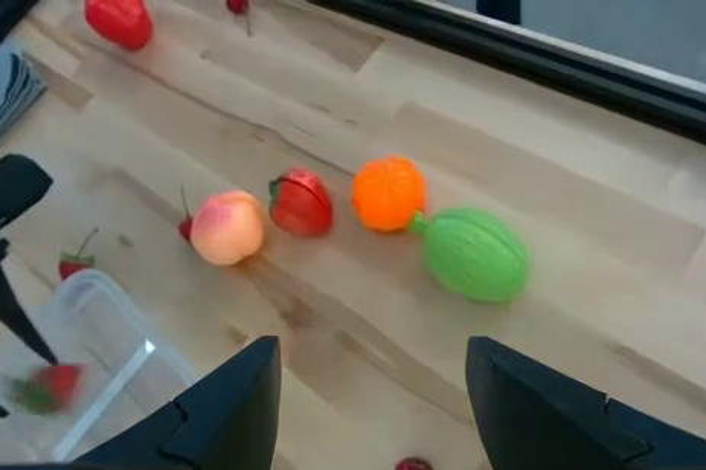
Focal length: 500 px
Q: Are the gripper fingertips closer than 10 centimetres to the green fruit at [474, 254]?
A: No.
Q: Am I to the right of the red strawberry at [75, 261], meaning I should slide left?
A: Yes.
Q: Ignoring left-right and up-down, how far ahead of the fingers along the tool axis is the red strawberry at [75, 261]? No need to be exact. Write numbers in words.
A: Thirty-one centimetres.
